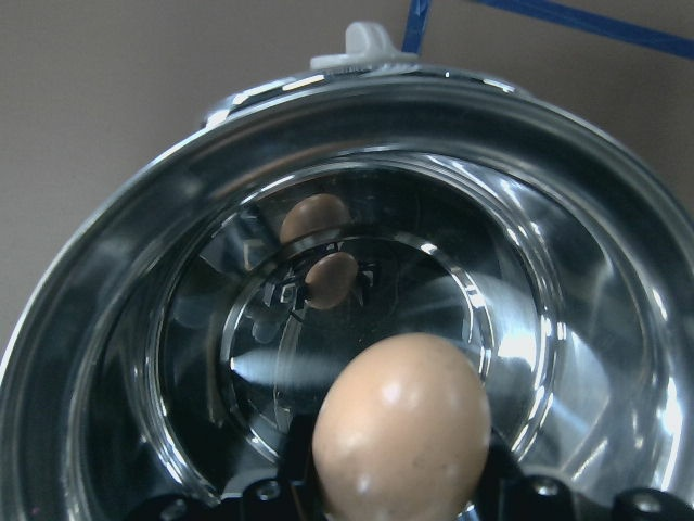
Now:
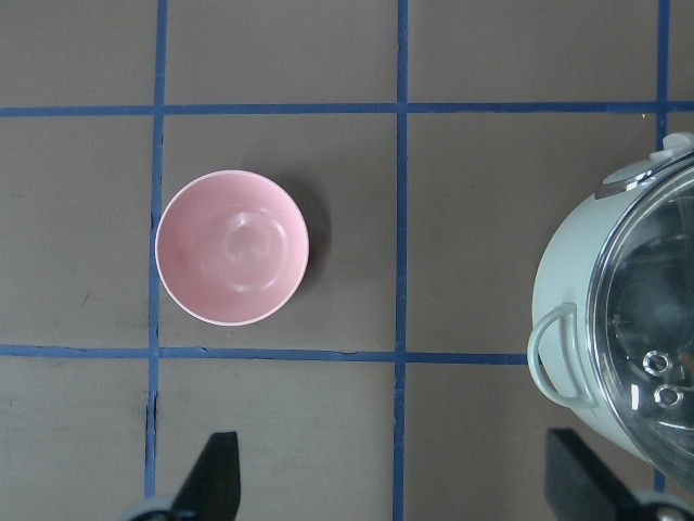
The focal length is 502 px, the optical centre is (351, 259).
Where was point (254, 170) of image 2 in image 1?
out of view
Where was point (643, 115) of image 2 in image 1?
out of view
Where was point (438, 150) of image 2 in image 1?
out of view
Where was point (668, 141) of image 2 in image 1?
[350, 37]
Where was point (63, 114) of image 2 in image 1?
out of view
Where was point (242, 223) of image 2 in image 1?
out of view
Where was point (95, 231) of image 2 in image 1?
out of view
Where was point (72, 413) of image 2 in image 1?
out of view
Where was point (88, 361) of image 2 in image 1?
out of view
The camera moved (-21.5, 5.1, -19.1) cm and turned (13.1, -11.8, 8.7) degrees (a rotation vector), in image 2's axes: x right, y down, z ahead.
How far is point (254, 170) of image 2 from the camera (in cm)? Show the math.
In image 1: out of view, so can't triangulate
Estimated depth ≈ 49.0 cm
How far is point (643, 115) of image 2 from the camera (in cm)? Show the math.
In image 1: out of view, so can't triangulate
Estimated depth ≈ 46.9 cm
